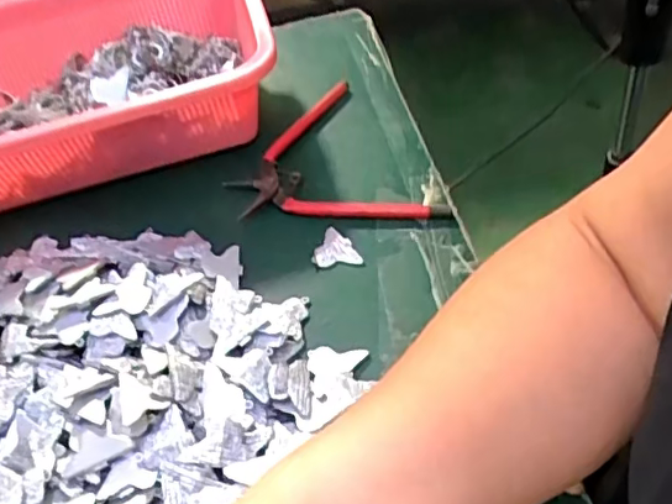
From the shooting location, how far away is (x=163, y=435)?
0.330m

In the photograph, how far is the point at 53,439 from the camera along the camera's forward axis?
1.111ft

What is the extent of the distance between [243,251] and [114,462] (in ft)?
0.492

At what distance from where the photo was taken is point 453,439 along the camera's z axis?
0.844 feet

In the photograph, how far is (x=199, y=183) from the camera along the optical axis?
1.595 feet

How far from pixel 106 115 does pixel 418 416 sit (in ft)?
0.923

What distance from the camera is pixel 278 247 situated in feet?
1.415

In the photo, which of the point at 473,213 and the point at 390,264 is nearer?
the point at 390,264

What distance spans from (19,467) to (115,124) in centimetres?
20.8

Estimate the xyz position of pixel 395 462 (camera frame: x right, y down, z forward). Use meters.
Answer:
(0.022, 0.076, 0.251)

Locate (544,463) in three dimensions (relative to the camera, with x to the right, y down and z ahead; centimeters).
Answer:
(8.1, 8.3, 27.3)

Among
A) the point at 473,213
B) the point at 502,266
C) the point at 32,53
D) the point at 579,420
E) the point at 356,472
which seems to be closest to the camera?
the point at 356,472

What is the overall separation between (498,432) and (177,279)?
20.1 cm

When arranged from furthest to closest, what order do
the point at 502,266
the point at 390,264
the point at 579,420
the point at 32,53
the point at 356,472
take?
the point at 32,53 > the point at 390,264 > the point at 502,266 > the point at 579,420 > the point at 356,472

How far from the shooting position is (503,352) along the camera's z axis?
0.905 ft

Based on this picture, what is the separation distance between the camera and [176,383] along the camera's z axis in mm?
343

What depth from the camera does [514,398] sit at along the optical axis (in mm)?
269

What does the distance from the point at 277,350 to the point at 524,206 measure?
1346 millimetres

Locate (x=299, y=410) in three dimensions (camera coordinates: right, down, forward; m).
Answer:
(-0.018, 0.078, 0.344)

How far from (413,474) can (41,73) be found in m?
0.460

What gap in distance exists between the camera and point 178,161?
19.36 inches

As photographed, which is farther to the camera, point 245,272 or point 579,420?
point 245,272

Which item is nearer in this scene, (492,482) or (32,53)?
(492,482)
